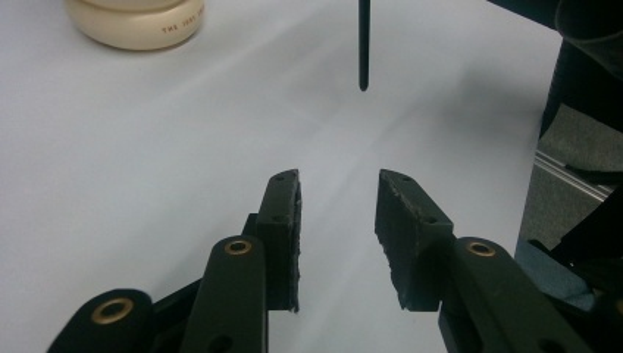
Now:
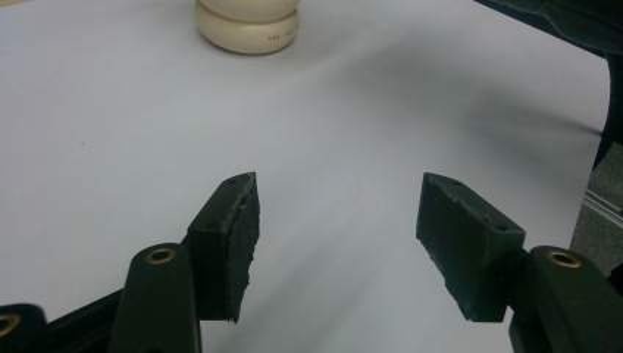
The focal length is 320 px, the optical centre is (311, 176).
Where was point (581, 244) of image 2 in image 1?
[534, 203]
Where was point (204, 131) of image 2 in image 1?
[87, 155]
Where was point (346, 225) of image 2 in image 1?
hidden
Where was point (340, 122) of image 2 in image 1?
[257, 125]
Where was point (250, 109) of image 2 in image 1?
[147, 120]
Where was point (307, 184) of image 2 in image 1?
[218, 207]
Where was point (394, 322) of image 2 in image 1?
out of view
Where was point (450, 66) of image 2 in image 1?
[383, 45]
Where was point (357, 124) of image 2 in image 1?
[278, 124]
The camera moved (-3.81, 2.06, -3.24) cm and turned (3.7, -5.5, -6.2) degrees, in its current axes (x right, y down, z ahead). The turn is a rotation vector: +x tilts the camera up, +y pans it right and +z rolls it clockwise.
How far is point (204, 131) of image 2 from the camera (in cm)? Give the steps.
In image 1: (87, 155)
Lens distortion: small
Without the rotation = (87, 155) rotated by (-3.7, 5.5, 6.2) degrees = (133, 155)
Parallax in x = 133 - 204 = -71 px
Pixels from centre = 133 - 311 = -178 px
Depth = (focal length * move right - pixels from centre * move ahead) / parallax = (320 * (-3.81) - (-178) * (-3.24)) / (-71) = (-1219.2 - 576.72) / (-71) = -1795.92 / (-71) = 25.3 cm
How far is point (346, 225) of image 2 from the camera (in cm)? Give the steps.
In image 1: hidden, so can't triangulate
Depth ~ 21.7 cm
